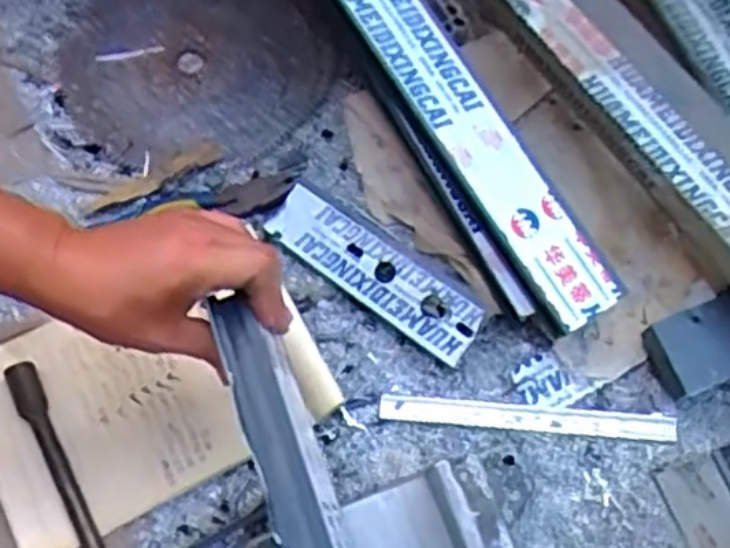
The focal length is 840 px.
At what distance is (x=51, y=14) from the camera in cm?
82.6

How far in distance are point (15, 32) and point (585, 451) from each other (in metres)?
0.665

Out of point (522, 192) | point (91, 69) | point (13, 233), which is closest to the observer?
point (13, 233)

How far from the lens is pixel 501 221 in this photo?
0.650m

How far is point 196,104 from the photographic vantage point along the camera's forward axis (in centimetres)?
78.8

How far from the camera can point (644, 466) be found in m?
0.659

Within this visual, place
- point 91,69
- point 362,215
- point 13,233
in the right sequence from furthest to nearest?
point 91,69
point 362,215
point 13,233

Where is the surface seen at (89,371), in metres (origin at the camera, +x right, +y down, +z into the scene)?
(-0.226, 0.080, 0.693)

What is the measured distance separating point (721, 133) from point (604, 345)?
0.207 meters

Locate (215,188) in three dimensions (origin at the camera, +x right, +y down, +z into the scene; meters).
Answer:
(-0.135, -0.077, 0.762)

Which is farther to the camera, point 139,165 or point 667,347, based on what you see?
point 139,165

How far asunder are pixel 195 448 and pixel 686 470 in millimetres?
375

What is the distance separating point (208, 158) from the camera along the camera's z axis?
765 mm

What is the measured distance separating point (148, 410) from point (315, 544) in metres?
0.234

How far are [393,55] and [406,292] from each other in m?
0.195

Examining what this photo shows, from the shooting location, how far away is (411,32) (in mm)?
687

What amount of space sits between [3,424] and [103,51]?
0.380m

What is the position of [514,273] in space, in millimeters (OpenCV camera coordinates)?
(118, -1, 662)

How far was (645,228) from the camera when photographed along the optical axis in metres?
0.743

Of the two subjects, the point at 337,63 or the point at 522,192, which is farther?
the point at 337,63

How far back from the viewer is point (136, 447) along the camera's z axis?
0.672 m

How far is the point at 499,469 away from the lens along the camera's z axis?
25.89 inches
